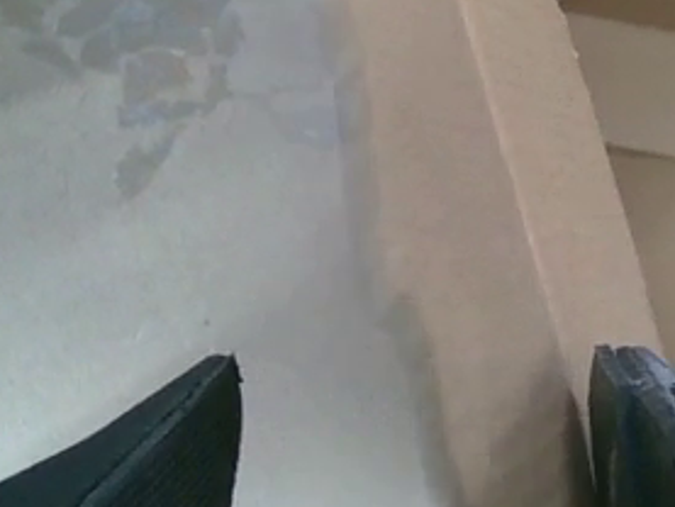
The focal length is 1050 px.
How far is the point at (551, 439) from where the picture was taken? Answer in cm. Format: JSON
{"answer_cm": 13.7}

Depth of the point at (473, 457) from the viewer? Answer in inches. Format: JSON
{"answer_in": 5.0}

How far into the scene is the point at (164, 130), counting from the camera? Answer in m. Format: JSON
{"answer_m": 0.428}

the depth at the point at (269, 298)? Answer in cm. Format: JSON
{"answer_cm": 42.7}

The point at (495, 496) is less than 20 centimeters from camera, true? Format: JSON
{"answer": true}

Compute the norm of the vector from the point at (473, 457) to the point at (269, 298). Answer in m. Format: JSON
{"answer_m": 0.303}

